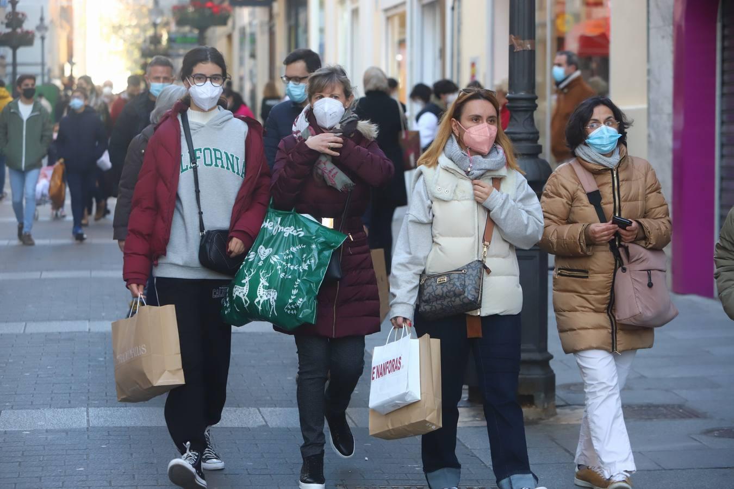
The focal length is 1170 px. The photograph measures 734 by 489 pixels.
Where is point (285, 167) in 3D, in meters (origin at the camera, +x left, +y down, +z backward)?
(0.35, -0.33, -5.00)

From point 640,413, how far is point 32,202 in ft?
31.6

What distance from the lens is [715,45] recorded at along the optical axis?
10.5 m

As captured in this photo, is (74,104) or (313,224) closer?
(313,224)

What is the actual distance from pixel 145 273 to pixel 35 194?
9934 mm

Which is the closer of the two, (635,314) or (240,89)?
(635,314)

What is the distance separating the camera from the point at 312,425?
16.6 ft

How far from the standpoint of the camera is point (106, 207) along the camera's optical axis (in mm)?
18047

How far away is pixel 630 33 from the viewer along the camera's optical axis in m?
11.7

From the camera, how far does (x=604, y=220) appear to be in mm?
5156

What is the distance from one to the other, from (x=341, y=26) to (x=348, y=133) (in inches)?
903

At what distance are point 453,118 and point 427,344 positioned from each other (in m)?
0.98

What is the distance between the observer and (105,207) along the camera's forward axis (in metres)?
17.9

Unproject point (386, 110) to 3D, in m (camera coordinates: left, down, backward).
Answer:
(-0.17, -1.16, -10.02)

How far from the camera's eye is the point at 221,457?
5641 millimetres

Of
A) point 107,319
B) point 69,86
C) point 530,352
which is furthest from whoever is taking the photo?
point 69,86

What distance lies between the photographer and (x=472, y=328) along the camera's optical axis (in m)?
4.79

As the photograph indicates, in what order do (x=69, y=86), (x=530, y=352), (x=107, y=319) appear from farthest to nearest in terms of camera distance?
(x=69, y=86)
(x=107, y=319)
(x=530, y=352)

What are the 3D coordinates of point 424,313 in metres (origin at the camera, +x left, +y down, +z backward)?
(-0.24, 0.28, -4.77)

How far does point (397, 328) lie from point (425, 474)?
0.70 metres

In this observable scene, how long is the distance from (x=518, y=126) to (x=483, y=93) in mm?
1704

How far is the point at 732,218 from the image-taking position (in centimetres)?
463
